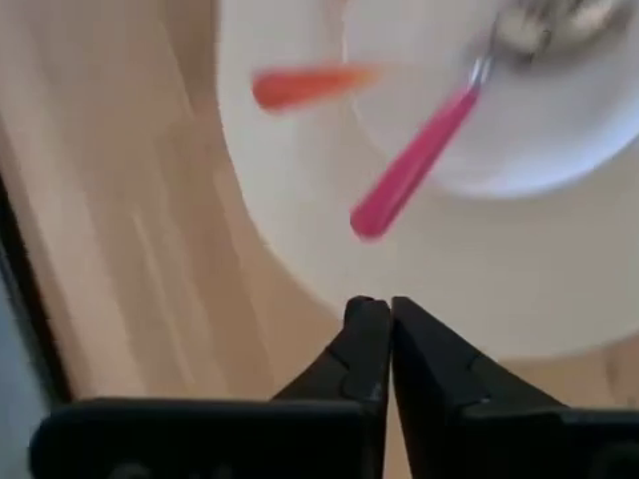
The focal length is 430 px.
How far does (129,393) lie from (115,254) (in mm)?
136

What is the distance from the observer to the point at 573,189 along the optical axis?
236 mm

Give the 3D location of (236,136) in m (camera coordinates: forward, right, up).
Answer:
(0.317, -0.060, 0.075)

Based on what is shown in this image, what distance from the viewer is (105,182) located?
37.9 cm

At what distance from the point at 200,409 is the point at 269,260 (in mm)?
292

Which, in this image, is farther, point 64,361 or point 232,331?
point 64,361

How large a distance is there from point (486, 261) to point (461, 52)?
0.125 meters

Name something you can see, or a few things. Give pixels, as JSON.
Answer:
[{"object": "pink fork", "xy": [412, 160]}]

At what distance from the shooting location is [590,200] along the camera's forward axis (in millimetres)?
233

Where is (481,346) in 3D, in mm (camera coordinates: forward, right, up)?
(273, 105, -69)

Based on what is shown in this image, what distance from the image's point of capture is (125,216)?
37.7cm

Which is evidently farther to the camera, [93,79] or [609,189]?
[93,79]

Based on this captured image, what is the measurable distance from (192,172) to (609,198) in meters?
0.283

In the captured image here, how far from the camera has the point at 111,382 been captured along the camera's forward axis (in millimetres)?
425

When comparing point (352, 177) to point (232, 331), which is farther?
point (232, 331)

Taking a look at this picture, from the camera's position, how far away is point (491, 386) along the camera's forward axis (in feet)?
0.199

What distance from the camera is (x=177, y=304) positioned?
0.372 metres

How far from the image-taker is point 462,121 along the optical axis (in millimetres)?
249
